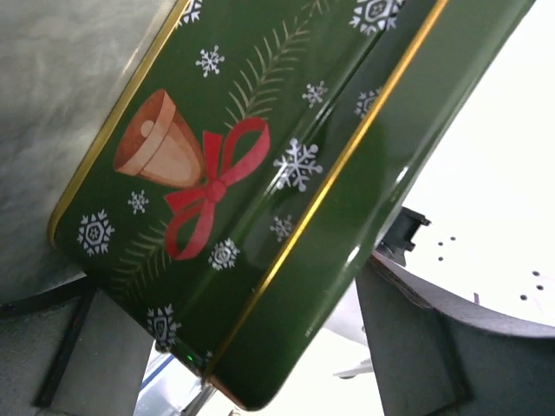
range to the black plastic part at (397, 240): 19 inches
